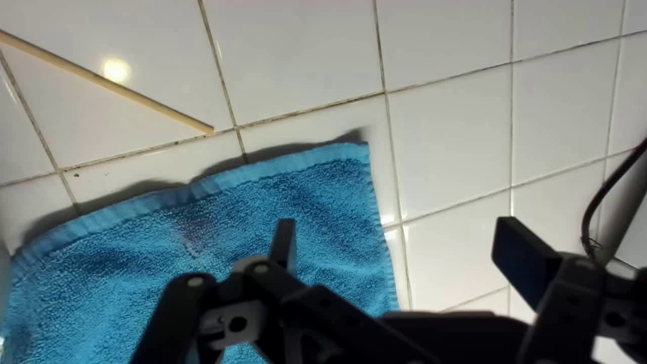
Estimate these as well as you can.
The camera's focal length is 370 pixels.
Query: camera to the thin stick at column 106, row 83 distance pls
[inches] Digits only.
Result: 8.7
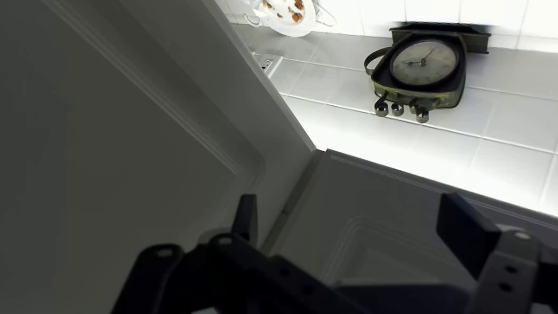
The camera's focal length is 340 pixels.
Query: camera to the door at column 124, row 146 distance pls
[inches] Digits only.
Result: 8.8
